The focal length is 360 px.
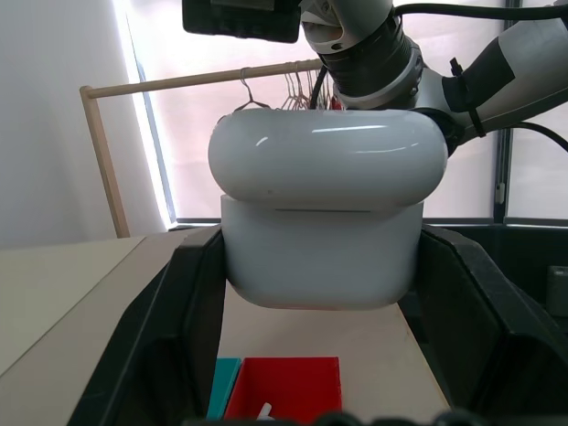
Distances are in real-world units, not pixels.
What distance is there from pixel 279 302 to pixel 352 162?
0.041 m

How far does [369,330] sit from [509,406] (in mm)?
290

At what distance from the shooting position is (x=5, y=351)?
1.267 ft

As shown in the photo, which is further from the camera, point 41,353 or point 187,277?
point 41,353

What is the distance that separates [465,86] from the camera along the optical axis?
287mm

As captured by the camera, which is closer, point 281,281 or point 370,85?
point 281,281

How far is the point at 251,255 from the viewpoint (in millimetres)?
89

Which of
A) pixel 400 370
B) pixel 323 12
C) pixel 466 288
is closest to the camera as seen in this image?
pixel 466 288

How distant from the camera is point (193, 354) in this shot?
64 mm

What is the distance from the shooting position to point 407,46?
25.7cm

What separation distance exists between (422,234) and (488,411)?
43mm

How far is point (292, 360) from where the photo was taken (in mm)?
262

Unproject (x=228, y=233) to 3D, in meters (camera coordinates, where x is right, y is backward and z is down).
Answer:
(-0.014, -0.092, 0.005)

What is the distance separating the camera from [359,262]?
0.282ft

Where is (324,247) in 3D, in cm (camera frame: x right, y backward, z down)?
(1.0, -8.6, 0.8)

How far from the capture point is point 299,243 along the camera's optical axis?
0.284 feet

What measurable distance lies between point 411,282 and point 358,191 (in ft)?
0.107

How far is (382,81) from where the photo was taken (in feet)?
0.854

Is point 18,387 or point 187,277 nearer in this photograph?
point 187,277

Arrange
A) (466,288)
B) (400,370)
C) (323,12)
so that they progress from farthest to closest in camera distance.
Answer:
(400,370), (323,12), (466,288)

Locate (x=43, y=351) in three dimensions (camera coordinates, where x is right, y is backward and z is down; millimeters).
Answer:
(-260, -378, 150)

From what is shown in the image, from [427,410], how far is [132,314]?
0.831ft
